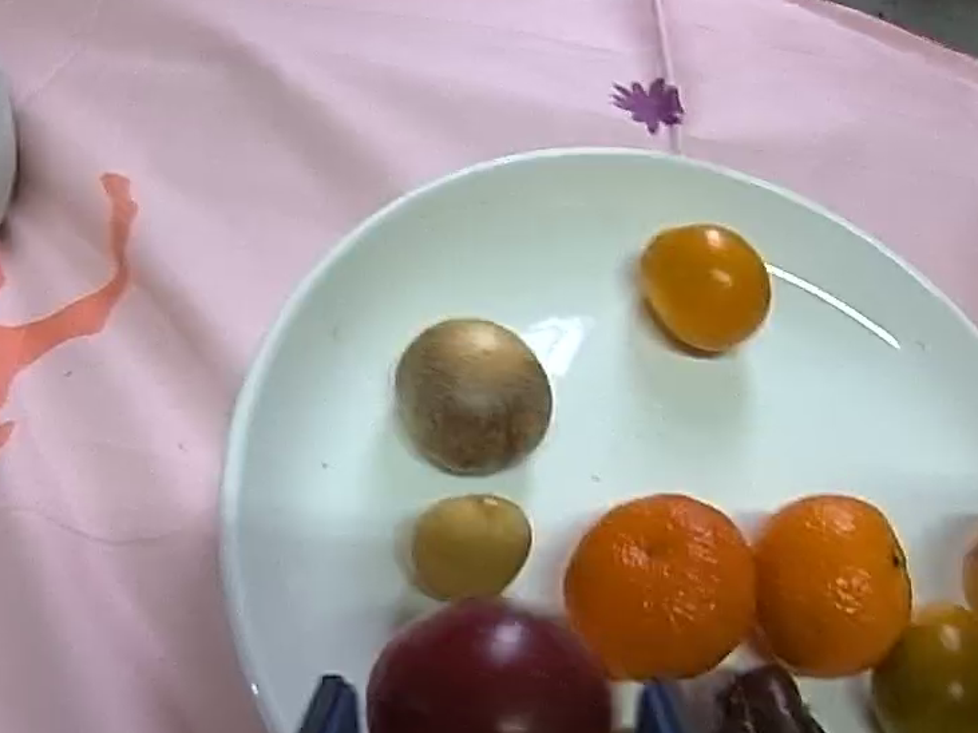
If the dark red plum were slid straight toward the small orange at 705,289, would it move left or right across the image?
Answer:
right
Tap the dark red plum on its side farthest from the small orange at 705,289. Does it scoot right or left as the camera sees it?
Answer:
right
Does the small orange at 705,289 fall short of being as far from the camera as the dark red plum?
Answer:
no
If a depth map placed the dark red plum at the distance where the small yellow-brown fruit at 471,547 really is, would the mapped distance for the dark red plum be too high or too low?
Answer:
too high
Turn the image a quarter turn anticlockwise: which of the dark red plum or the small yellow-brown fruit at 471,547 is then nearer the right-hand edge?
Answer:
the dark red plum
Suppose the image is rotated 180 degrees. Which of the dark red plum or the small orange at 705,289 would end up nearer the bottom edge?
Answer:
the small orange
